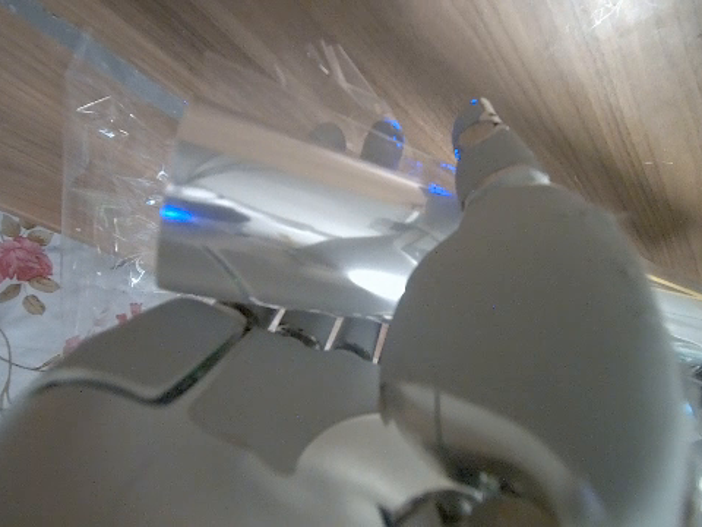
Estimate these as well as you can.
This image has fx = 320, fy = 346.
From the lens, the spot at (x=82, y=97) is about 0.253 metres away.
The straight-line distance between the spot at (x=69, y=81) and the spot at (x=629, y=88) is 0.386 metres.
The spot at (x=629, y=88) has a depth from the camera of 0.212 metres.
